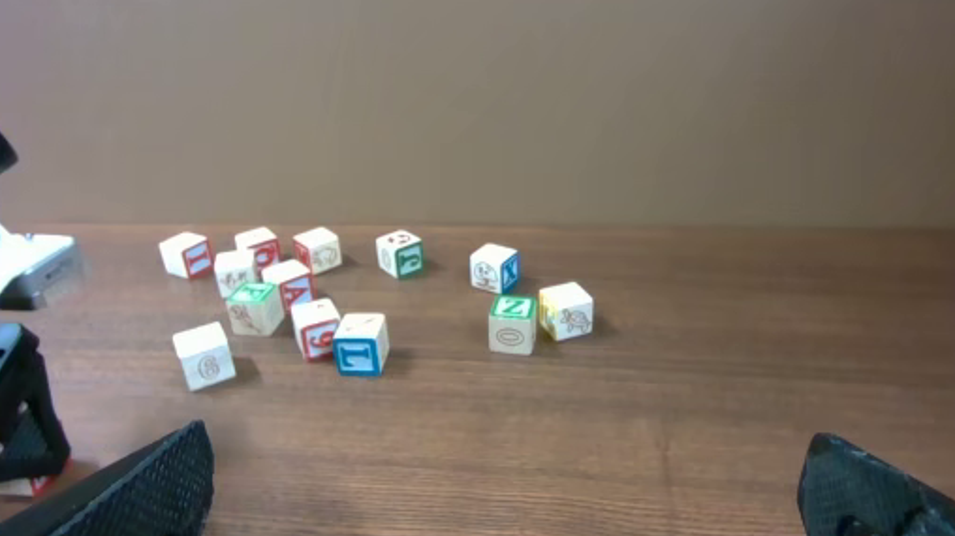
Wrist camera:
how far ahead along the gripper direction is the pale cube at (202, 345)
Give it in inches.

10.3 inches

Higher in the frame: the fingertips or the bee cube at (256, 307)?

The bee cube at (256, 307)

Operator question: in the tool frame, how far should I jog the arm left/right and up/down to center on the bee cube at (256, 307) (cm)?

Left 18.9 centimetres / down 16.4 centimetres

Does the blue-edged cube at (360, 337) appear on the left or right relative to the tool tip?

Left

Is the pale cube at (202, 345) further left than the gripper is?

Yes

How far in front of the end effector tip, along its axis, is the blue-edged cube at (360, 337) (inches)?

10.7 inches

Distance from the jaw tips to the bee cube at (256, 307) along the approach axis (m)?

0.319 metres

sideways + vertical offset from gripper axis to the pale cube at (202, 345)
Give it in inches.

Left 8.0 inches / down 6.3 inches

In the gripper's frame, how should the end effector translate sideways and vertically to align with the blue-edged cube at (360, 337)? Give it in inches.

Left 3.9 inches / down 6.2 inches

